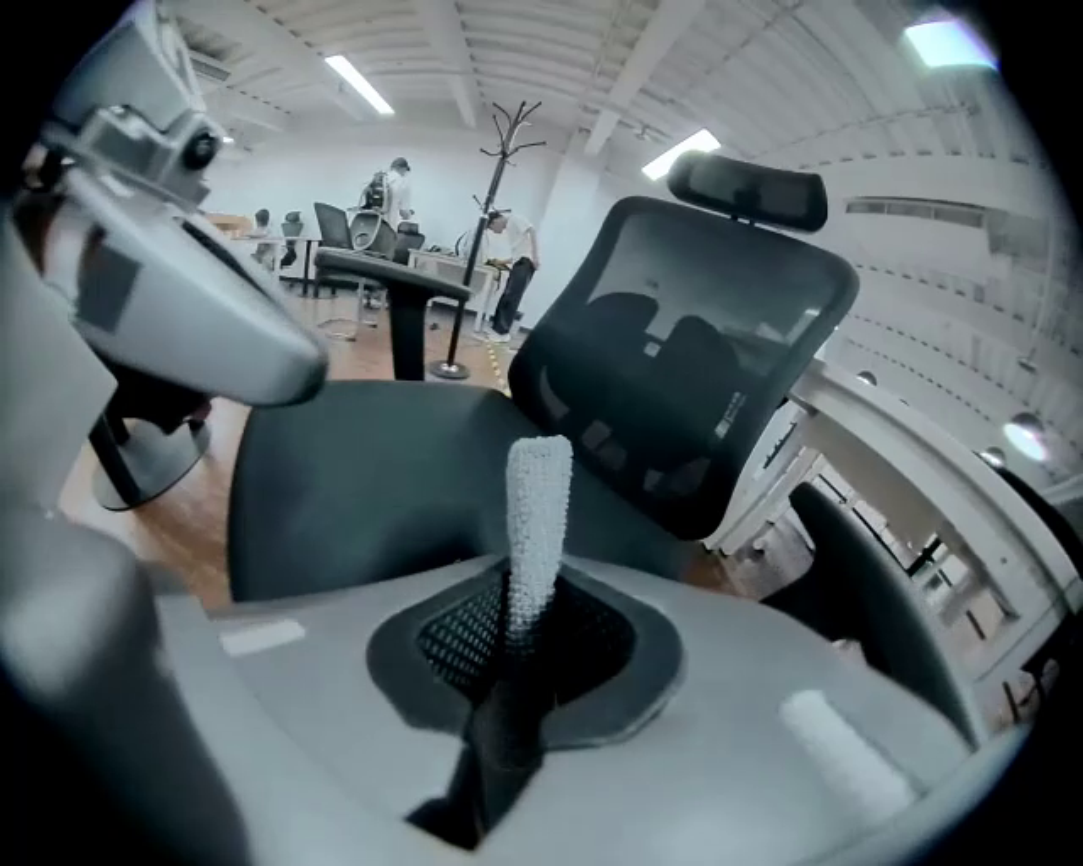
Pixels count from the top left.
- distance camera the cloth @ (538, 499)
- 9.1 centimeters
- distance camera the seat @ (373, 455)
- 24.2 centimeters
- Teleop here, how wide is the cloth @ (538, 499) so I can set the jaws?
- 2.0 centimeters
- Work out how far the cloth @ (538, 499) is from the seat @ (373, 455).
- 23.0 centimeters
